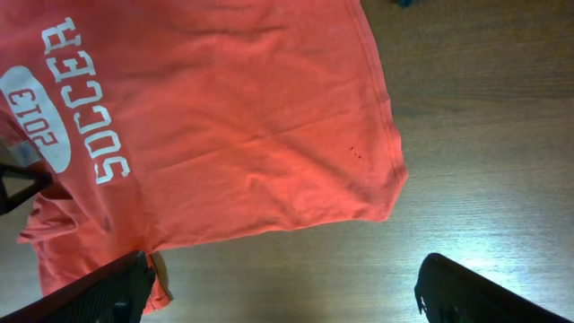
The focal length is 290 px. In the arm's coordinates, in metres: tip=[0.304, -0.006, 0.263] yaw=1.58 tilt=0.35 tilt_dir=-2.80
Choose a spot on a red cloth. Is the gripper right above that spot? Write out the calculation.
Red cloth: pixel (200, 107)
Going straight down, the gripper lands at: (311, 168)
Gap right in the picture: about -0.142 m
Gap up in the picture: about 0.076 m
Picture right, in the arm's axes = (cos(yaw), sin(yaw)) = (cos(1.58), sin(1.58)) = (-0.009, 1.000)
Picture up, in the arm's axes = (-sin(yaw), cos(yaw)) = (-1.000, -0.009)
Move = gap right * picture right + gap up * picture up = -0.142 * (-0.009, 1.000) + 0.076 * (-1.000, -0.009) = (-0.075, -0.143) m
New position = tip + move = (0.304, -0.006) + (-0.075, -0.143) = (0.229, -0.149) m
Length of the move = sqrt((-0.075)^2 + (-0.143)^2) = 0.161 m
Lined up (within 0.02 m)? 0.161 >= 0.02, so no
